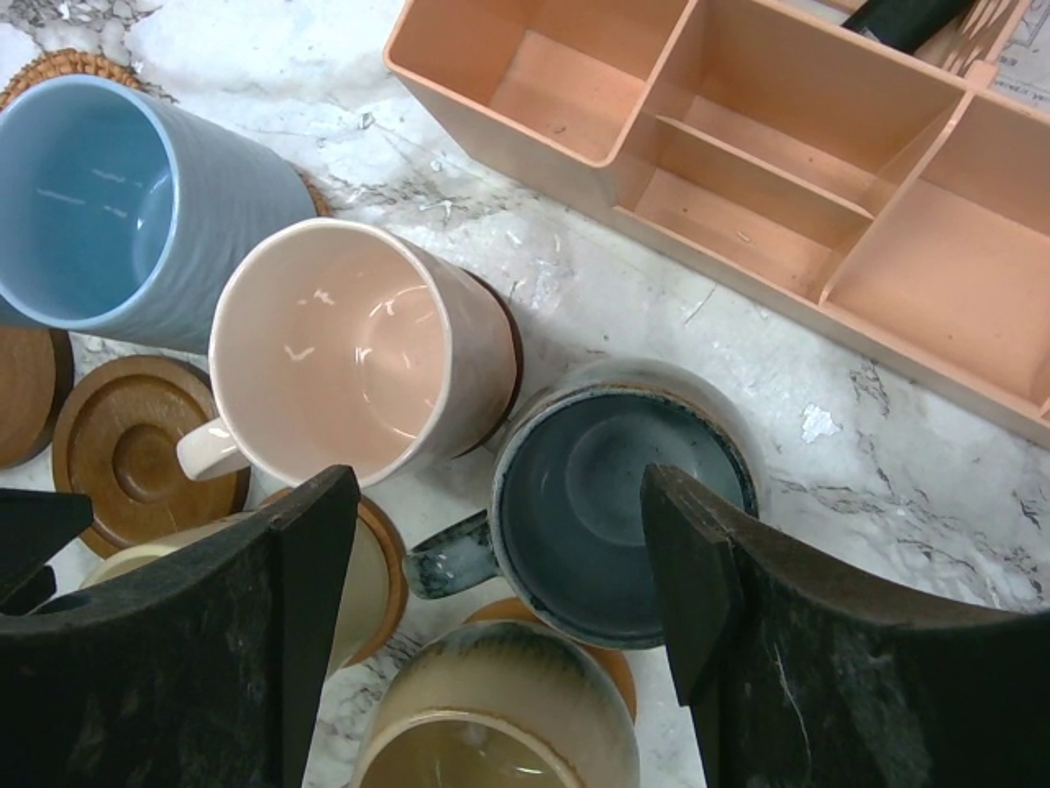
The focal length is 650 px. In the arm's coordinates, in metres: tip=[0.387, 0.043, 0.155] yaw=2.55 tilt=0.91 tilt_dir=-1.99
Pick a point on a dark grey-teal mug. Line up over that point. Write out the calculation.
Dark grey-teal mug: pixel (560, 529)
Spot straight below the gripper: (553, 450)
Offset right in the image: about 0.001 m
Offset up in the image: about -0.029 m
Image right, in the arm's axes = (cos(yaw), sin(yaw)) = (cos(2.55), sin(2.55)) = (-0.830, 0.558)
Image up, in the arm's axes = (-sin(yaw), cos(yaw)) = (-0.558, -0.830)
Move = offset right * image right + offset up * image up = 0.001 * (-0.830, 0.558) + (-0.029) * (-0.558, -0.830) = (0.015, 0.025) m
New position = tip + move = (0.387, 0.043) + (0.015, 0.025) = (0.402, 0.068) m
Length of the move = sqrt(0.015^2 + 0.025^2) = 0.029 m
Already lined up (within 0.02 m)? 0.029 >= 0.02, so no
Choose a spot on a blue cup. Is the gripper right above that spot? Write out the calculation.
Blue cup: pixel (136, 204)
Spot straight below the gripper: (553, 450)
Offset right in the image: about -0.204 m
Offset up in the image: about 0.112 m
Image right, in the arm's axes = (cos(yaw), sin(yaw)) = (cos(2.55), sin(2.55)) = (-0.830, 0.558)
Image up, in the arm's axes = (-sin(yaw), cos(yaw)) = (-0.558, -0.830)
Move = offset right * image right + offset up * image up = -0.204 * (-0.830, 0.558) + 0.112 * (-0.558, -0.830) = (0.107, -0.207) m
New position = tip + move = (0.387, 0.043) + (0.107, -0.207) = (0.494, -0.164) m
Length of the move = sqrt(0.107^2 + (-0.207)^2) = 0.233 m
Lined up (within 0.02 m)? 0.233 >= 0.02, so no
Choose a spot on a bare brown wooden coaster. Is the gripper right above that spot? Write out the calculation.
Bare brown wooden coaster: pixel (125, 417)
Spot straight below the gripper: (553, 450)
Offset right in the image: about -0.228 m
Offset up in the image: about 0.011 m
Image right, in the arm's axes = (cos(yaw), sin(yaw)) = (cos(2.55), sin(2.55)) = (-0.830, 0.558)
Image up, in the arm's axes = (-sin(yaw), cos(yaw)) = (-0.558, -0.830)
Move = offset right * image right + offset up * image up = -0.228 * (-0.830, 0.558) + 0.011 * (-0.558, -0.830) = (0.183, -0.136) m
New position = tip + move = (0.387, 0.043) + (0.183, -0.136) = (0.570, -0.093) m
Length of the move = sqrt(0.183^2 + (-0.136)^2) = 0.228 m
Lined up (within 0.02 m)? 0.228 >= 0.02, so no
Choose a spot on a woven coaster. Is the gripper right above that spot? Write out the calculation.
Woven coaster: pixel (68, 61)
Spot straight below the gripper: (553, 450)
Offset right in the image: about -0.259 m
Offset up in the image: about 0.193 m
Image right, in the arm's axes = (cos(yaw), sin(yaw)) = (cos(2.55), sin(2.55)) = (-0.830, 0.558)
Image up, in the arm's axes = (-sin(yaw), cos(yaw)) = (-0.558, -0.830)
Move = offset right * image right + offset up * image up = -0.259 * (-0.830, 0.558) + 0.193 * (-0.558, -0.830) = (0.107, -0.305) m
New position = tip + move = (0.387, 0.043) + (0.107, -0.305) = (0.494, -0.262) m
Length of the move = sqrt(0.107^2 + (-0.305)^2) = 0.323 m
Lined up (within 0.02 m)? 0.323 >= 0.02, so no
